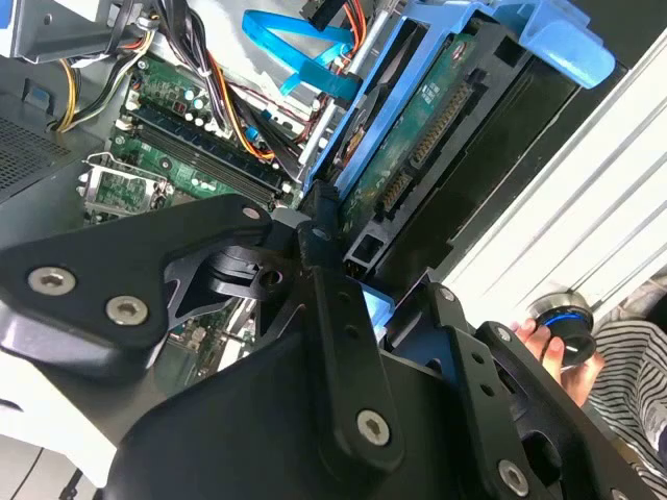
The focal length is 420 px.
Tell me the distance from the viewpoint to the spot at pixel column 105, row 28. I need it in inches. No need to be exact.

Roughly 11 in.

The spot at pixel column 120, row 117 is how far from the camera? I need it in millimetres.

It's roughly 343 mm from the lens.

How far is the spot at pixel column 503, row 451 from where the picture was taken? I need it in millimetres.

Somewhere near 69 mm.

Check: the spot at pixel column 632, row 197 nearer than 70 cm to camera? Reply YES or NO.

YES

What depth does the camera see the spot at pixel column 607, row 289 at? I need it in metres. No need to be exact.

It's roughly 0.45 m from the lens.

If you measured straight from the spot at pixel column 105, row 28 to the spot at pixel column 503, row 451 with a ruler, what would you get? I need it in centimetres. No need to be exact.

My estimate is 32 cm.

